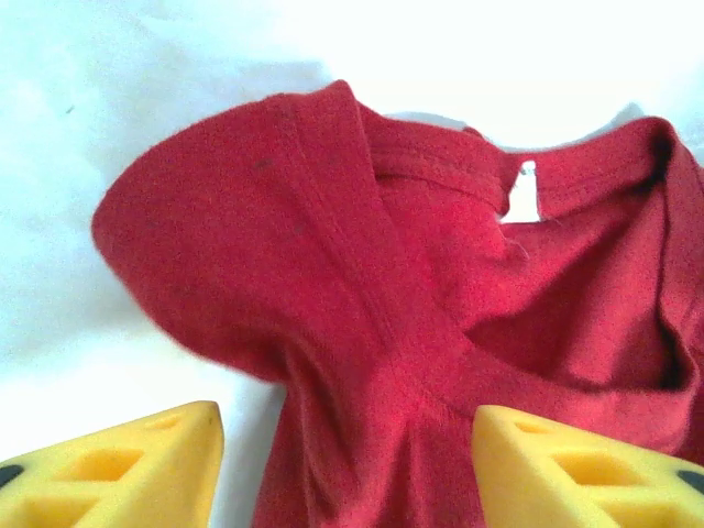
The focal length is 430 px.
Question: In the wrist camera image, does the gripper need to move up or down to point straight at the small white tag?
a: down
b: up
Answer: b

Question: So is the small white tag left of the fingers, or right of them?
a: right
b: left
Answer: a

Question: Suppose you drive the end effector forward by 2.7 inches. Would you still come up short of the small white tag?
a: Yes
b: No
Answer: a

